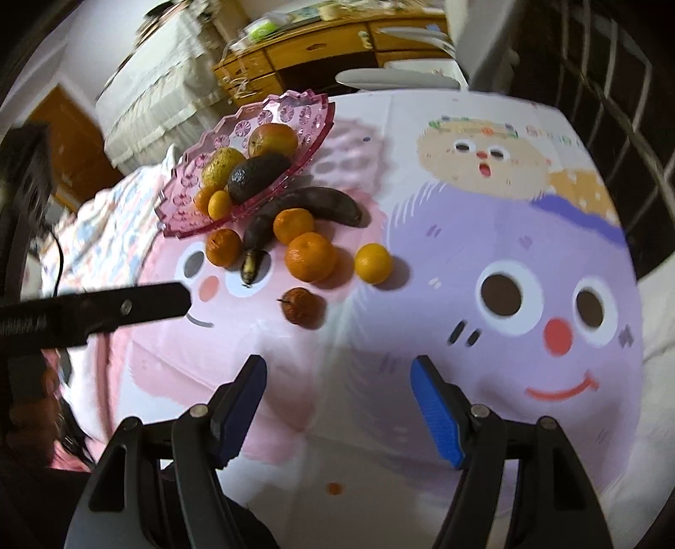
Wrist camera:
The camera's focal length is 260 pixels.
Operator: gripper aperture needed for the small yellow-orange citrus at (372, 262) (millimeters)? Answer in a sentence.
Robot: The physical width of the small yellow-orange citrus at (372, 262) comes out to 34 millimeters.
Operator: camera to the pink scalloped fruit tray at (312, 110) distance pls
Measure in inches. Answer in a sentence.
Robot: The distance between the lens and the pink scalloped fruit tray at (312, 110) is 11 inches.
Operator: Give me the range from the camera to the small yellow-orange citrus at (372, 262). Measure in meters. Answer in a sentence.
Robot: The small yellow-orange citrus at (372, 262) sits 0.20 meters from the camera.
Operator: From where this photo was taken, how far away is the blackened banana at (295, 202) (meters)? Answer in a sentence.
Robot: The blackened banana at (295, 202) is at a depth of 0.26 meters.
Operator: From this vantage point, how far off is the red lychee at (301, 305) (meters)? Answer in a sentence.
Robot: In this image, the depth of the red lychee at (301, 305) is roughly 0.21 meters.
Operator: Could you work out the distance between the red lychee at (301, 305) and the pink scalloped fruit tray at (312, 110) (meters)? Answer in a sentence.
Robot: Measured in 3D, the distance from the red lychee at (301, 305) to the pink scalloped fruit tray at (312, 110) is 0.27 meters.
